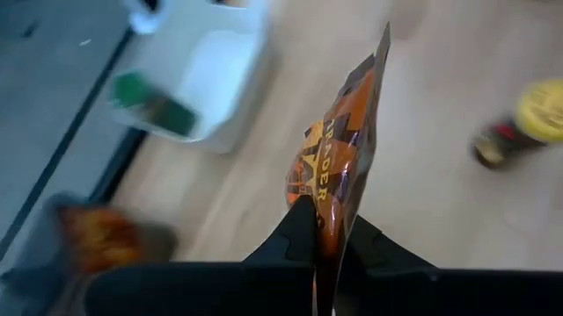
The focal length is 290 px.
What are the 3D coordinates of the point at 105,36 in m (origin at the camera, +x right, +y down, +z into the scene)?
(-1.063, -0.741, 1.674)

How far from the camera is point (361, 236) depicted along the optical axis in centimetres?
7.2

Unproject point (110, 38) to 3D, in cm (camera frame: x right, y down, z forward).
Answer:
(-102.3, -72.5, 166.0)

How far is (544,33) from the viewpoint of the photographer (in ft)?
1.06

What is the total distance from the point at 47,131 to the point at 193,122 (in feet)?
5.68

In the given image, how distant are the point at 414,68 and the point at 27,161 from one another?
2019mm

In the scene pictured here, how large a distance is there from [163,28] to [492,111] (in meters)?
0.40

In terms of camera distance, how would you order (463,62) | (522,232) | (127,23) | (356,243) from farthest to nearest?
(127,23), (463,62), (522,232), (356,243)

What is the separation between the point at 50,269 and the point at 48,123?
1.65 meters

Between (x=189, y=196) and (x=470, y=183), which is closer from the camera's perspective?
(x=470, y=183)

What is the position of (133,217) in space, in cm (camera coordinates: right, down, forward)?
(-20.4, 7.6, 38.4)

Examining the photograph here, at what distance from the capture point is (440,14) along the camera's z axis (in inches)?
14.12

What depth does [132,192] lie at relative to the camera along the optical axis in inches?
15.50

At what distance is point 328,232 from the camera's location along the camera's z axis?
0.08 m

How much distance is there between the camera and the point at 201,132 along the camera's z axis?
389 millimetres

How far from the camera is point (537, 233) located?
0.28m

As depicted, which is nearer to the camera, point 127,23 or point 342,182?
point 342,182

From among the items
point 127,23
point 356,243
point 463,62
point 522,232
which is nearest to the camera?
point 356,243

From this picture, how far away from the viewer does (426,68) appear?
34.5 cm

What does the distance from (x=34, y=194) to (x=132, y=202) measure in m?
1.59

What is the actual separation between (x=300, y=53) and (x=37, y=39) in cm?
222.9

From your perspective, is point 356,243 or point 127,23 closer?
point 356,243

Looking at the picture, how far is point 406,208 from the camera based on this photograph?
0.31 metres
